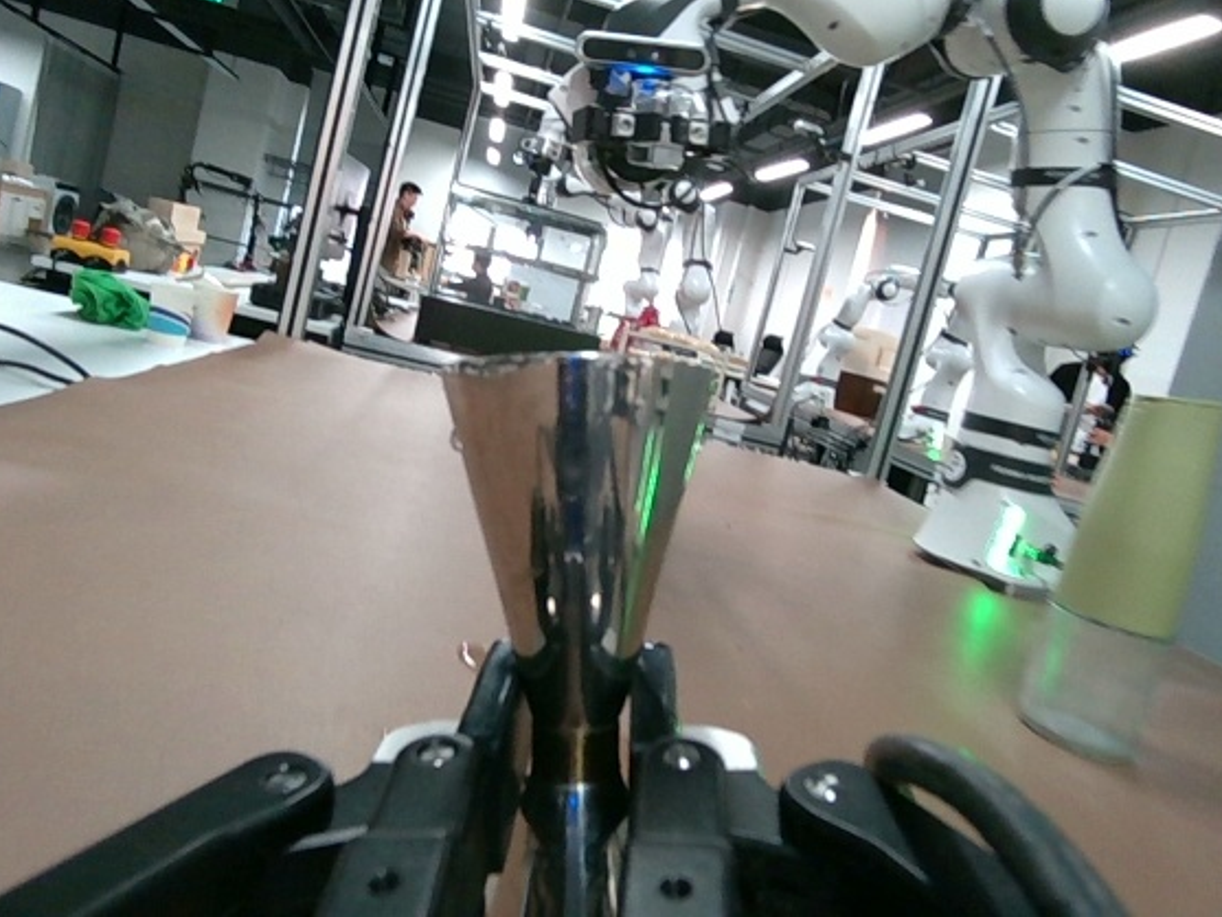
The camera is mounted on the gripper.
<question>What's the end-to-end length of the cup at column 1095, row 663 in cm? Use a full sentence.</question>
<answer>The physical length of the cup at column 1095, row 663 comes to roughly 23.1 cm.</answer>
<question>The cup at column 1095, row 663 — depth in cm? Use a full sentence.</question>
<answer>Measured from the camera, the cup at column 1095, row 663 is 53.4 cm away.</answer>
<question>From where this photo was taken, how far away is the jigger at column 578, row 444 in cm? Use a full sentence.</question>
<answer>By my estimate, the jigger at column 578, row 444 is 12.5 cm from the camera.</answer>
